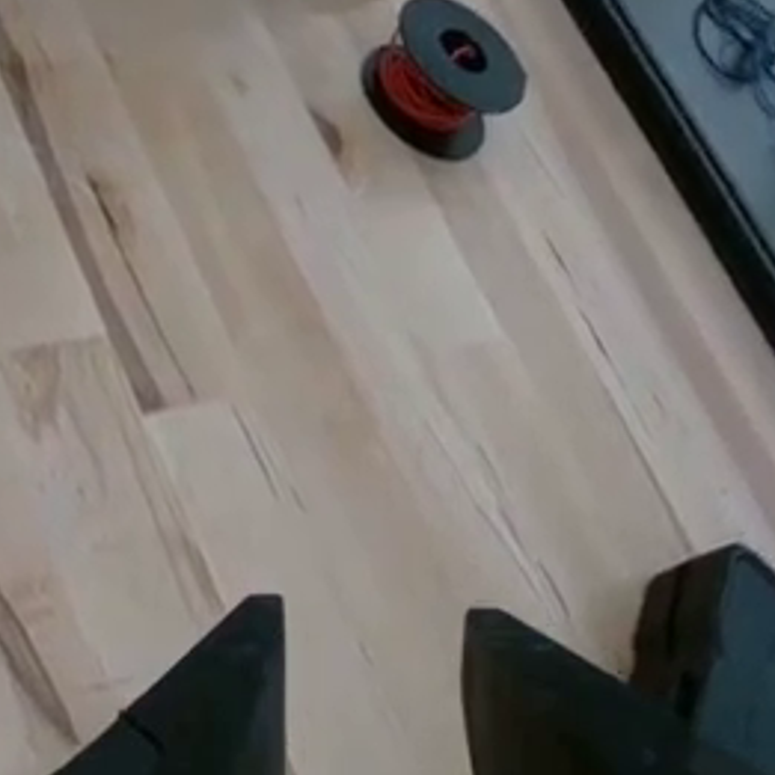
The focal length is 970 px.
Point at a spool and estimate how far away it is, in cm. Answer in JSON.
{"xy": [446, 81], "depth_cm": 41.2}
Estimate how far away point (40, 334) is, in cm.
31.1
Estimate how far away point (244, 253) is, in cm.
36.4
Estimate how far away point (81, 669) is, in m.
0.272
